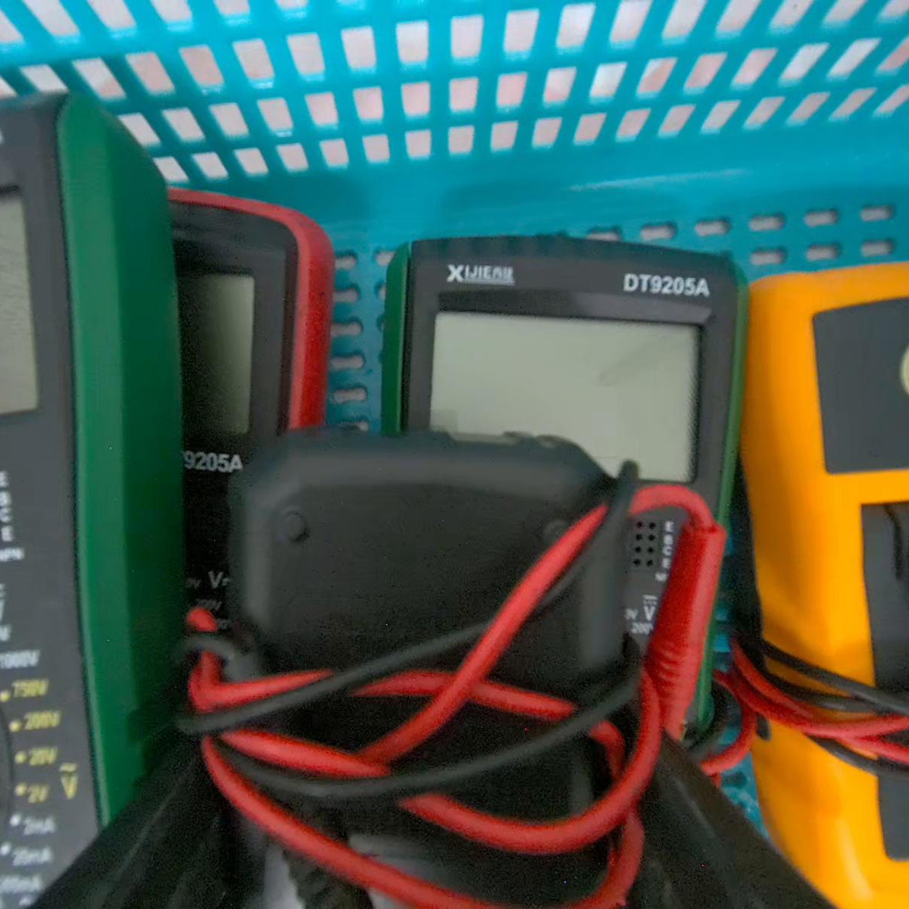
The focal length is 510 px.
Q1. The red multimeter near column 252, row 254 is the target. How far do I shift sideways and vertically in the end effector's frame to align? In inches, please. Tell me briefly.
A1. Go 1.5 inches to the left and 2.9 inches up.

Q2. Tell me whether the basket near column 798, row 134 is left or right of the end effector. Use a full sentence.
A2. To line up with the basket near column 798, row 134, the gripper must shift right.

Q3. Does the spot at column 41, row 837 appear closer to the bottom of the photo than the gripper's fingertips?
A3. Yes.

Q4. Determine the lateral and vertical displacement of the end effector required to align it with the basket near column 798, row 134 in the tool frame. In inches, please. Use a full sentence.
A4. Move the gripper 4.1 inches to the right and 3.8 inches up.

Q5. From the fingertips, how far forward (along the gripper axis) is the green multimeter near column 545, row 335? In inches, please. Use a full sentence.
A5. Along the gripper's pointing direction, the green multimeter near column 545, row 335 lies ahead of the fingertips by 2.3 inches.

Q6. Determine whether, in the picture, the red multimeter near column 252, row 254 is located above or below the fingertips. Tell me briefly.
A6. The red multimeter near column 252, row 254 appears above the fingertips in the picture.

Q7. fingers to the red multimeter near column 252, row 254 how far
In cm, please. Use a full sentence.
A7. Measured from the fingertips, the red multimeter near column 252, row 254 is 10.3 centimeters away.

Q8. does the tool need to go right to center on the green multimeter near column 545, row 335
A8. yes

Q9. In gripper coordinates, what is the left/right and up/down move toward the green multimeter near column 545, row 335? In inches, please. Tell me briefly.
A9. Shift 1.2 inches to the right and 2.2 inches up.

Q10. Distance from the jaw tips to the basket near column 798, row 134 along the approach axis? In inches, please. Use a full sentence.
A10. Ignoring sideways offset, the basket near column 798, row 134 is ahead of the fingertips along the gripper's pointing direction by 3.9 inches.

